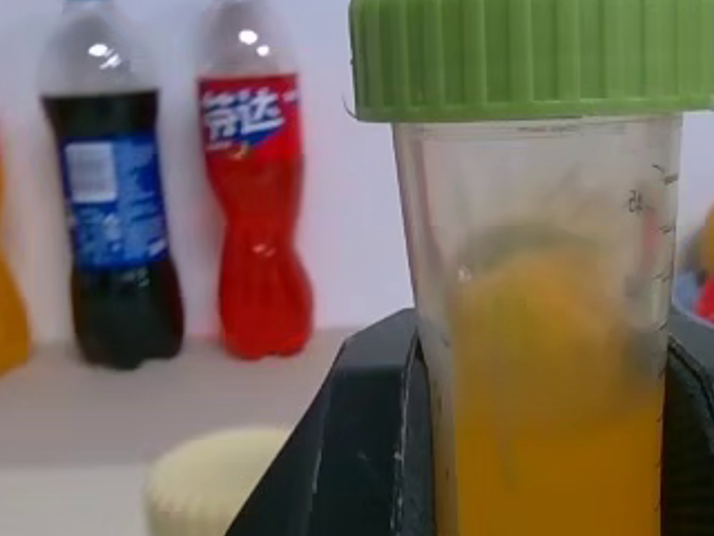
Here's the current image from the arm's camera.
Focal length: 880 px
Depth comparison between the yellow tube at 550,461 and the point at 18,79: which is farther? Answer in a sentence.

Of the yellow tube at 550,461 and the point at 18,79, the more distant from the viewpoint is the point at 18,79.

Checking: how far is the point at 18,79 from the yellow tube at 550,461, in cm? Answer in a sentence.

A string stretched from the point at 18,79 to the yellow tube at 550,461 would measure 55.4 cm.

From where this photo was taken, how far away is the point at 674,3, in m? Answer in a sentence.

Seen from the camera, the point at 674,3 lies at a depth of 0.068 m.

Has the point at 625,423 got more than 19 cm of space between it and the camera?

no

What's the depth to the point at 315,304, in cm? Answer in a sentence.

The point at 315,304 has a depth from the camera of 61.3 cm.

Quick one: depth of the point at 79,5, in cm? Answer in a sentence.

From the viewpoint of this photo, the point at 79,5 is 53.2 cm away.

